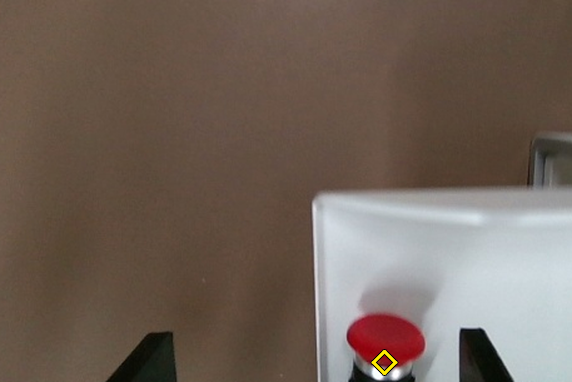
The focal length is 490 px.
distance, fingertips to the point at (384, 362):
3.2 in
